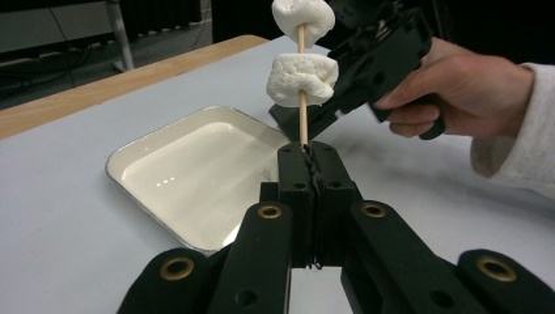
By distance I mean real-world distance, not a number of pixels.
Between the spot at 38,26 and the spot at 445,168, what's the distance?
1667 mm

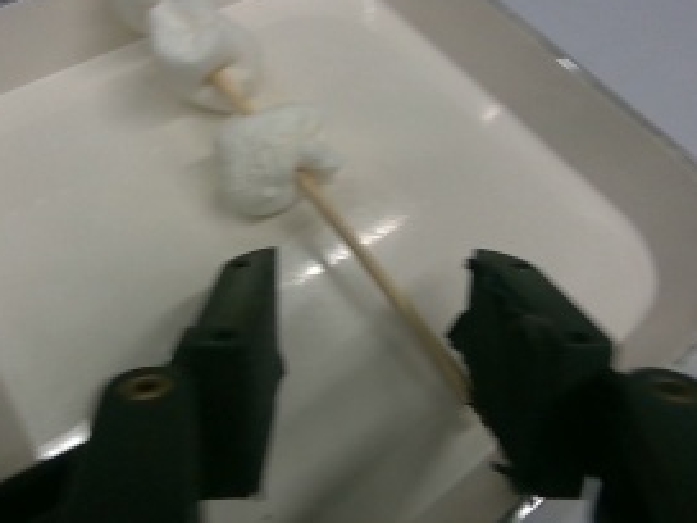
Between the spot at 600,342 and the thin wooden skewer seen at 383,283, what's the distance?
57 mm

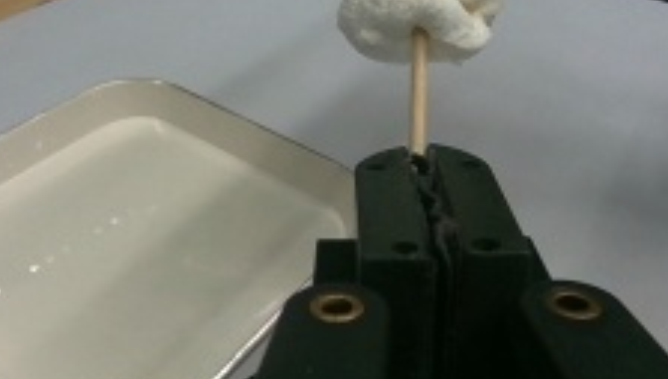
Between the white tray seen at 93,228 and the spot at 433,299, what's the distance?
215 mm

